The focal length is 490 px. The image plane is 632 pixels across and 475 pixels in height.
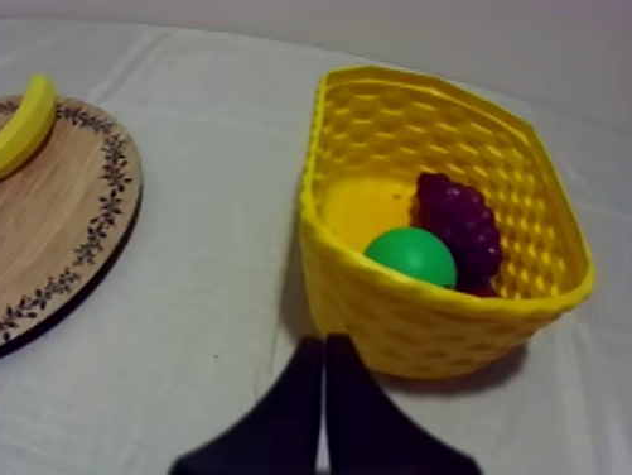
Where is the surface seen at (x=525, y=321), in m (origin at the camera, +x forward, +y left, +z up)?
(0.231, -0.106, -0.043)

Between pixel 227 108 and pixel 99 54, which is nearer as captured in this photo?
pixel 227 108

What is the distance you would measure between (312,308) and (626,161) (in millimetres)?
534

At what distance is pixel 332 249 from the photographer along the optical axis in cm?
22.7

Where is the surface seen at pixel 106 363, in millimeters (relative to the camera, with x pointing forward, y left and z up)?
(276, 130, -77)

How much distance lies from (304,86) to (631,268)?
40.4 centimetres

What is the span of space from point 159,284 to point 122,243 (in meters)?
0.048

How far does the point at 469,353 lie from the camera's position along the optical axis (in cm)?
26.1

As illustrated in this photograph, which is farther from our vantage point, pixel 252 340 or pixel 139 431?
pixel 252 340

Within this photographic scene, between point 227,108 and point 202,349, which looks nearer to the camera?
point 202,349

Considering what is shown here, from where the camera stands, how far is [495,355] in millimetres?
274

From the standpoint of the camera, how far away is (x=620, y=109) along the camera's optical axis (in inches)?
24.44

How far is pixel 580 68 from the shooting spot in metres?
0.593

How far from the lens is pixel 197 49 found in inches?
22.05

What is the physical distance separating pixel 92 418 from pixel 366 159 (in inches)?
11.68

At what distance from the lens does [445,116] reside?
39.2 centimetres

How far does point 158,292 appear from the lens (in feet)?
1.044
